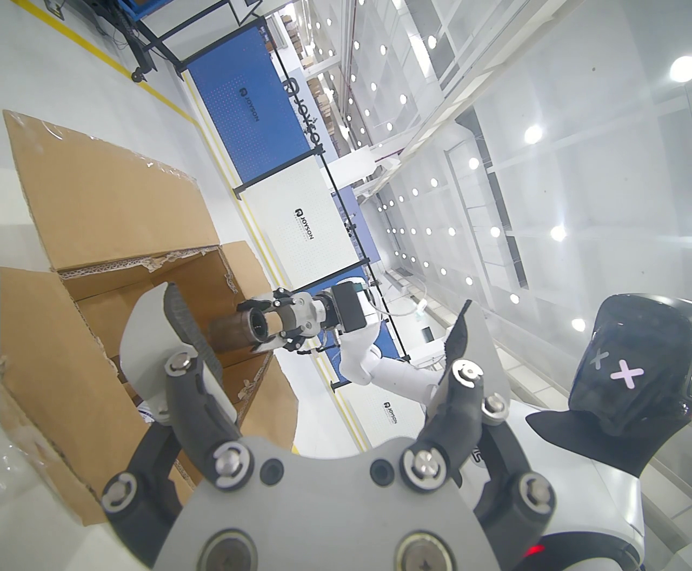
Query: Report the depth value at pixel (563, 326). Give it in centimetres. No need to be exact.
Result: ~450 centimetres
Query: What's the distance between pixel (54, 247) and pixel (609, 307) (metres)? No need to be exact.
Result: ~0.69 metres
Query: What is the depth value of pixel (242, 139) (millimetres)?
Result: ~2945 millimetres
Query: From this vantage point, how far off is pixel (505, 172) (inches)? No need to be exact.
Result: ~177 inches
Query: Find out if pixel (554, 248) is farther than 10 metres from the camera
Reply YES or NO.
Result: NO
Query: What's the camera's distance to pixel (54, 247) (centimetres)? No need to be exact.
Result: ~18 centimetres
